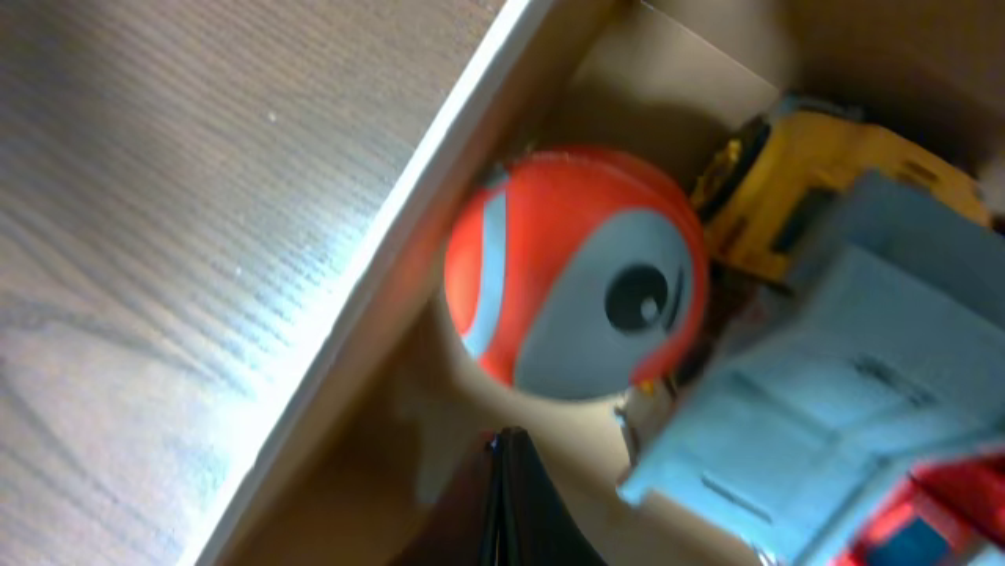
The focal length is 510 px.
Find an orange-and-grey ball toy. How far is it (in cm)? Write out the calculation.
Pixel: (573, 274)
Edges: (445, 275), (707, 275)
Size in the image = 707 - 445 = 262 px
Physical size ≈ 5.3 cm
Depth = focal length * physical size / size in the image = 510 * 5.3 / 262 = 10.3 cm
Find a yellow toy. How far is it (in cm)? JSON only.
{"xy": [801, 189], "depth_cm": 11.0}
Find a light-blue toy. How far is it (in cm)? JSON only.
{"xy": [833, 411], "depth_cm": 9.7}
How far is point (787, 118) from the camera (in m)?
0.12
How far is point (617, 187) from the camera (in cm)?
9.7
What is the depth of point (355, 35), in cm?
16.2
